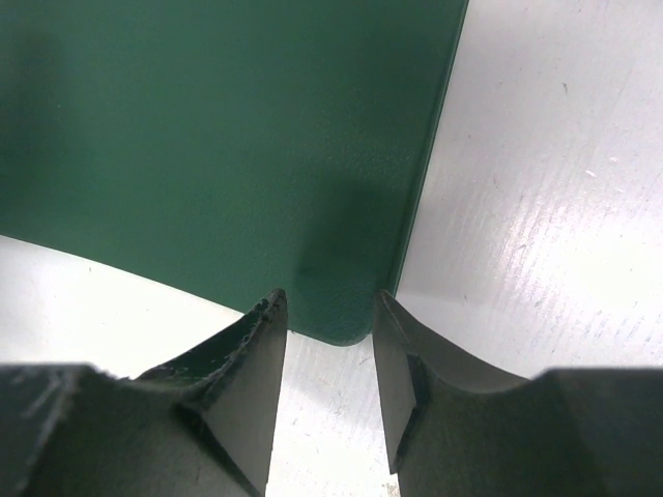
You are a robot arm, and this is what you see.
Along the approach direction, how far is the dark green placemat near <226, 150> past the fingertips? 0.054 meters
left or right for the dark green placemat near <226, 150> Left
